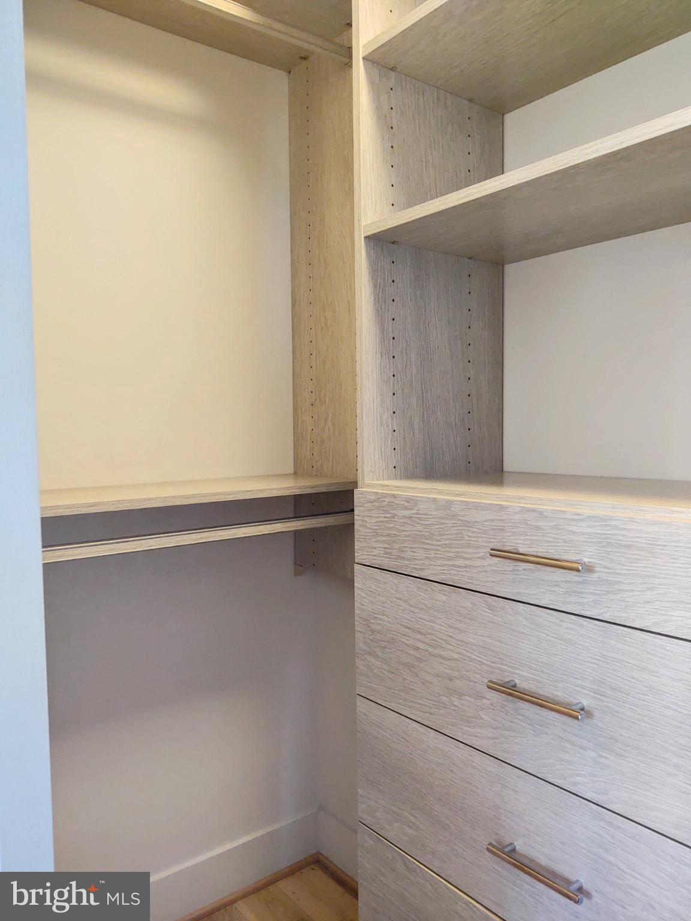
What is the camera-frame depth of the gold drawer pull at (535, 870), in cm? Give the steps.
Edges: (488, 843), (584, 897)
Physical size parallel to the image plane: about 14.0 cm
Size in pixels = sqrt((584 - 488)^2 + (897 - 843)^2) = 110 px
Focal length: about 720 px
Depth = focal length * physical size / size in pixels = 720 * 14.0 / 110 = 91.6 cm
